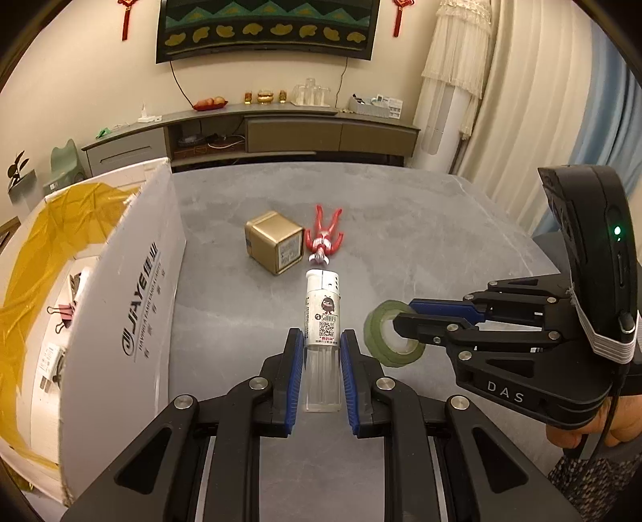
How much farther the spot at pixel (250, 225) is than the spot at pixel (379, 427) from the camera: 8 inches.
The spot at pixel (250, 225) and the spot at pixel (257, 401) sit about 9 inches from each other.
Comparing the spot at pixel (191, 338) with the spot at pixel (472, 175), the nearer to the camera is the spot at pixel (191, 338).
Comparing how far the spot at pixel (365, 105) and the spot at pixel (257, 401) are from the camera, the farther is the spot at pixel (365, 105).
